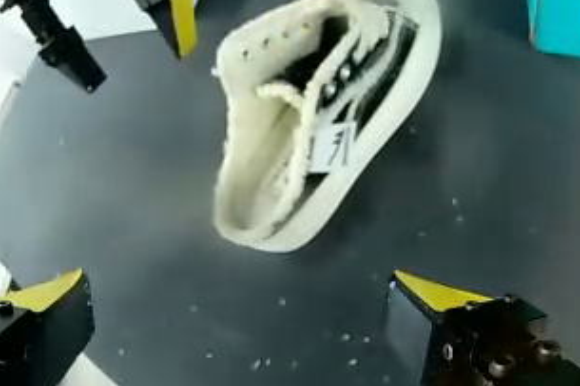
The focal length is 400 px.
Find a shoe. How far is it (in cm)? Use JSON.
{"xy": [322, 77], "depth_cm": 23.4}
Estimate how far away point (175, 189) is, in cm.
38.4
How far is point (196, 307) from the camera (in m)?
0.321
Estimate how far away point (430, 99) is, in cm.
29.0
